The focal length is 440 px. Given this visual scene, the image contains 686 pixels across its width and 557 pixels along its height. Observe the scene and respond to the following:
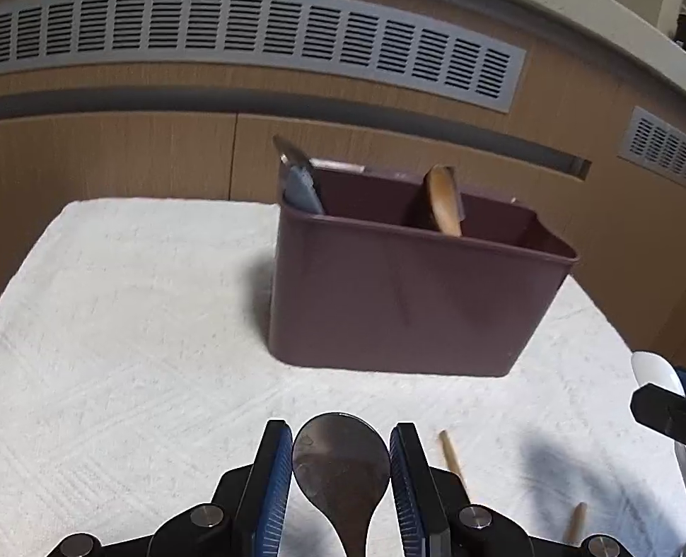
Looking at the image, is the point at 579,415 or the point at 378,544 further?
the point at 579,415

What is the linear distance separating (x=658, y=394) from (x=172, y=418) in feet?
0.800

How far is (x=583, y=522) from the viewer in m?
0.200

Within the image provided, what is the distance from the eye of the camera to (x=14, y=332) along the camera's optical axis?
232mm

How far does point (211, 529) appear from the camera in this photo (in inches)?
2.62

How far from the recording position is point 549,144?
1.567 ft

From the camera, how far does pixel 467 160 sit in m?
0.479

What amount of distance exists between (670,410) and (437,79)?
1.262ft

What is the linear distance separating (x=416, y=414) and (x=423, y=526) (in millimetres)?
195

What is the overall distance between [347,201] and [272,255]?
0.368 ft

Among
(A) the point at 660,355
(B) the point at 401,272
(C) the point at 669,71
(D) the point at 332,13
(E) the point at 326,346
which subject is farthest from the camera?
(A) the point at 660,355

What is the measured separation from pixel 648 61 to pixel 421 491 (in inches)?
22.92

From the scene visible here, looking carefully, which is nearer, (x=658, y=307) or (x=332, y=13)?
(x=332, y=13)

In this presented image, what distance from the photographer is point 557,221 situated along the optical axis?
0.544m

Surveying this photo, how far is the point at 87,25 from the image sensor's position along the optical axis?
31.8cm

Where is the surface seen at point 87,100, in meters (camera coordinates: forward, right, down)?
(0.367, -0.261, -0.191)

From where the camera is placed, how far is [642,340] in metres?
0.748

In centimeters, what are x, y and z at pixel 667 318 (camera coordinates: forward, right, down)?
(72.6, 68.0, 6.6)

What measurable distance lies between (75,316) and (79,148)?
0.751ft

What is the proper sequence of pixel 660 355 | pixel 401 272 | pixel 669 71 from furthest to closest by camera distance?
pixel 660 355 → pixel 669 71 → pixel 401 272

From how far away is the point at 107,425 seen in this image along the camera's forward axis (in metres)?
0.202

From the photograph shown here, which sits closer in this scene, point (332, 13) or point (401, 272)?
point (401, 272)

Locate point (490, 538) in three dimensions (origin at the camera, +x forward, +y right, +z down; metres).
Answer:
(0.060, 0.025, 0.043)
